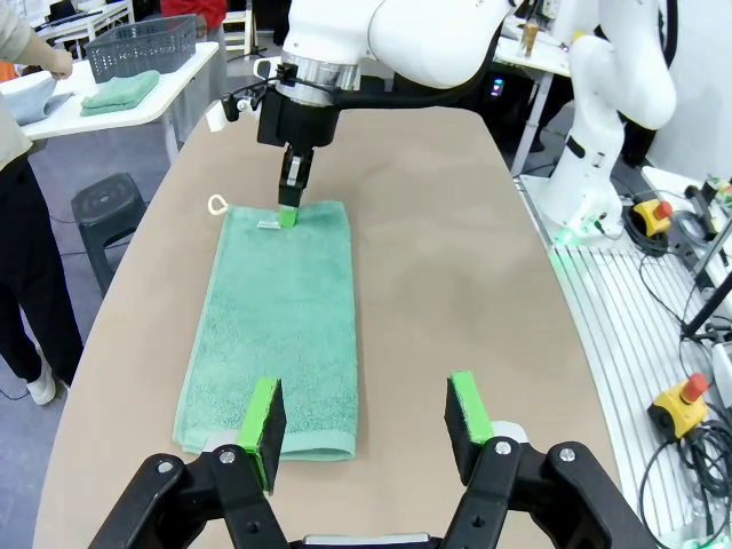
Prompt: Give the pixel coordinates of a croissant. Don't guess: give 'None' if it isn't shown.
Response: None

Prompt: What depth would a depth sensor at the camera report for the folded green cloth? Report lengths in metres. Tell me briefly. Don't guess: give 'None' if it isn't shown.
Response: Approximately 0.803 m.

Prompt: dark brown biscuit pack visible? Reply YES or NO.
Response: NO

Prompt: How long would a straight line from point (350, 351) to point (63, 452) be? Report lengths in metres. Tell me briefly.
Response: Best guess: 0.333 m.

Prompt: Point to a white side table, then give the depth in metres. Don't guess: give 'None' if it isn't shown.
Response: (135, 116), 0.798 m

